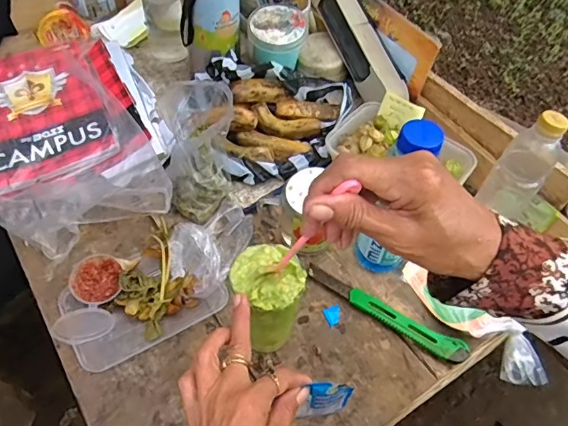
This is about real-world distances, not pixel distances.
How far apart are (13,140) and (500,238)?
0.642m

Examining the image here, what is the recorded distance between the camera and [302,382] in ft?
1.235

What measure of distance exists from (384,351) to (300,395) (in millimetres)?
174

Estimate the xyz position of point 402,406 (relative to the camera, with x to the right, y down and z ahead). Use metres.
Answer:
(0.124, 0.202, 0.488)

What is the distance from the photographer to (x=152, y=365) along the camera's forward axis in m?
0.501

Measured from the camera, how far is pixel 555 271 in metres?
0.279

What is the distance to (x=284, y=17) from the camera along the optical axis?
0.672 metres

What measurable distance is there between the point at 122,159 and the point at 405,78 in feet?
1.379

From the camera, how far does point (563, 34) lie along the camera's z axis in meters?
0.811

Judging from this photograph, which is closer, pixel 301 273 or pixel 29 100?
pixel 301 273

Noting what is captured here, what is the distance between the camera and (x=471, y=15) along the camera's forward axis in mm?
842

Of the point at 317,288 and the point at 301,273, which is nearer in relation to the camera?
the point at 301,273

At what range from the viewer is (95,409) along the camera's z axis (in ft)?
1.532

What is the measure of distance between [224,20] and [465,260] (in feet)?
1.670

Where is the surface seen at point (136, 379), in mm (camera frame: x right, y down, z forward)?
(-154, 174, 490)

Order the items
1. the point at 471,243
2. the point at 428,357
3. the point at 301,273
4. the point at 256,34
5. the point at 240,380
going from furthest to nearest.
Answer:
the point at 256,34
the point at 428,357
the point at 301,273
the point at 240,380
the point at 471,243

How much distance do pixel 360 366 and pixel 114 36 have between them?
64.7 centimetres

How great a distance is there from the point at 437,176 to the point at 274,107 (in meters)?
0.451

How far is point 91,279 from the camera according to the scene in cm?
54.1

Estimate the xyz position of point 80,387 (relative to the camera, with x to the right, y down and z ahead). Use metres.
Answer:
(-0.206, 0.177, 0.476)

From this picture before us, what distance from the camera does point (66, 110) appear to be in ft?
2.258

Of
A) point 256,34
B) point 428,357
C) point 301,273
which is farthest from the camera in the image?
point 256,34
